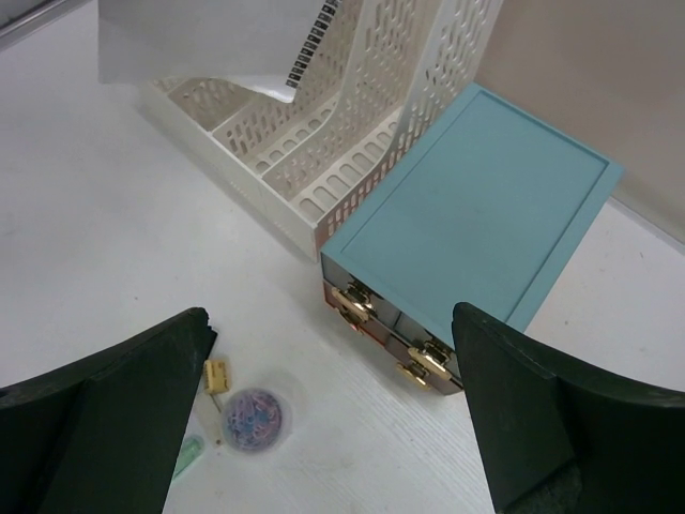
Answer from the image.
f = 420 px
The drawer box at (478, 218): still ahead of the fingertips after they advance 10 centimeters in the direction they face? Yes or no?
yes
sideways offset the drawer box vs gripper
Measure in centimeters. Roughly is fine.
12 centimeters to the right
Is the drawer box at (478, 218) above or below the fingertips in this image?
above
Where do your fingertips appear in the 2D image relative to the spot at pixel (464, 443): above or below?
above
